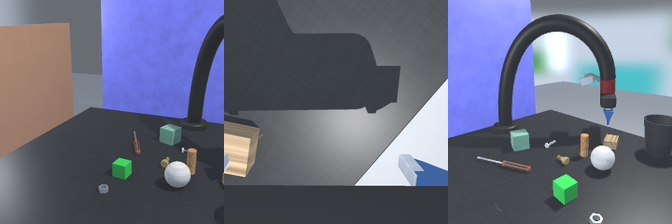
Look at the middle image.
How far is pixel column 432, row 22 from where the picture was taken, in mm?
Roughly 160 mm.

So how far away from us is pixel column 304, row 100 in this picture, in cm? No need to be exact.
Roughly 17 cm.

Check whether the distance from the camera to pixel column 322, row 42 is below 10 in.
Yes.

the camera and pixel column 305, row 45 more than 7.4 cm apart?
Yes.

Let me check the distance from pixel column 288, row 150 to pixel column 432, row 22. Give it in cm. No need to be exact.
Roughly 17 cm.

